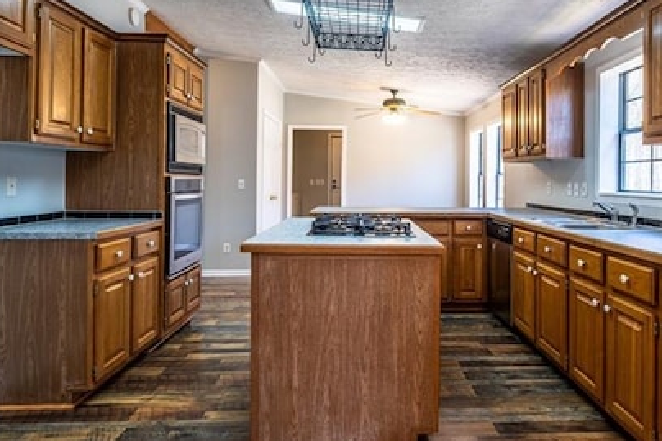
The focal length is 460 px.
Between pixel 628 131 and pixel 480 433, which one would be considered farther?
pixel 628 131

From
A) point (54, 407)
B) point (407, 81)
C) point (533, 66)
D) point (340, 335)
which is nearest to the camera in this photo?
point (340, 335)

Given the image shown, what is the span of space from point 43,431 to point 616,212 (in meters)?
3.52

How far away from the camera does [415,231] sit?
7.79ft

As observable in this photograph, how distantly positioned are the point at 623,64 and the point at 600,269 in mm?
1668

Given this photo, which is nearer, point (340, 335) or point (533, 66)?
point (340, 335)

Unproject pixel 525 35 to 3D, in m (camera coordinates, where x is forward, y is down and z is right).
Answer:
(3.32, -1.46, 1.53)

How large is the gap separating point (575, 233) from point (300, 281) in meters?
1.56

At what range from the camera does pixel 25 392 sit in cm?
264

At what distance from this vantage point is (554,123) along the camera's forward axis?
340 cm

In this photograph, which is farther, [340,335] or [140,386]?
[140,386]

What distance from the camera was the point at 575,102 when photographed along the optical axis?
337cm

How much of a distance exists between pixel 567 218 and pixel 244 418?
2.61 metres

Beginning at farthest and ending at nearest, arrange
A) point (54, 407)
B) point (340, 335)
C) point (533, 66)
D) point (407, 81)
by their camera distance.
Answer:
point (407, 81), point (533, 66), point (54, 407), point (340, 335)

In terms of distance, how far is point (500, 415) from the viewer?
2.36 meters

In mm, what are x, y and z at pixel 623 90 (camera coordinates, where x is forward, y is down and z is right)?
(3038, -942, 2132)

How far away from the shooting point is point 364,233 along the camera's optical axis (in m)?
2.27

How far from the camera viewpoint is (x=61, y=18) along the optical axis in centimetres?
259

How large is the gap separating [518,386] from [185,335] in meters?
2.45

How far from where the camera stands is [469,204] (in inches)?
292

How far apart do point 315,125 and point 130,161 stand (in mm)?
4559

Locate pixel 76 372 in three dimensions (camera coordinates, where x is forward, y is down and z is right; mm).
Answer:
(2633, 785, -1318)

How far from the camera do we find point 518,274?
11.0ft
